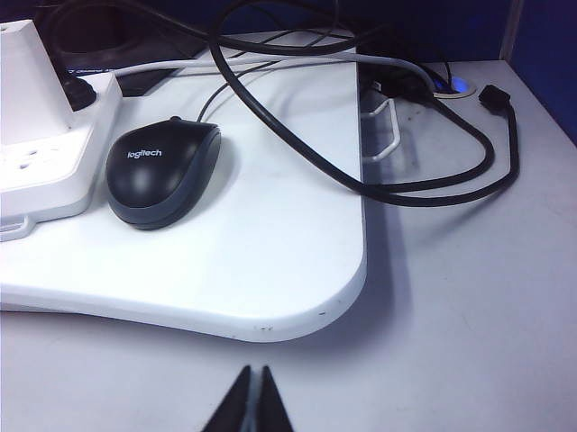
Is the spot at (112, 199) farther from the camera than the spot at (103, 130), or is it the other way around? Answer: spot at (103, 130)
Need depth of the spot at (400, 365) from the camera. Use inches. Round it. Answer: 9
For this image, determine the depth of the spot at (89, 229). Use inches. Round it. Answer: 10
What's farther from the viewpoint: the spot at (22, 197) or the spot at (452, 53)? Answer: spot at (452, 53)
